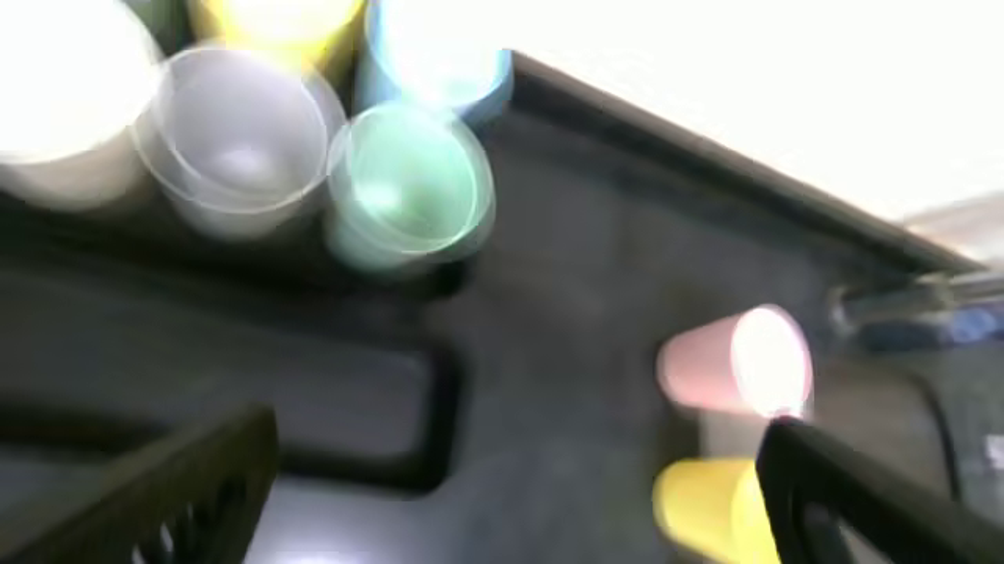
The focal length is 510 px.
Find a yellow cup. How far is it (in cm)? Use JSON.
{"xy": [706, 495], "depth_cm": 34.0}
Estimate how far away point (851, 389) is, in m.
0.56
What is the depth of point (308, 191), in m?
0.22
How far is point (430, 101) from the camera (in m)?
0.27
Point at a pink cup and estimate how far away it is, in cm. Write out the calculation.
Location: (733, 368)
Edge pixels: (734, 315), (734, 412)
Apparent size = 412 − 315 = 97 px
Physical size ≈ 7.0 cm
Distance = focal length × physical size / apparent size = 510 × 7.0 / 97 = 36.8 cm
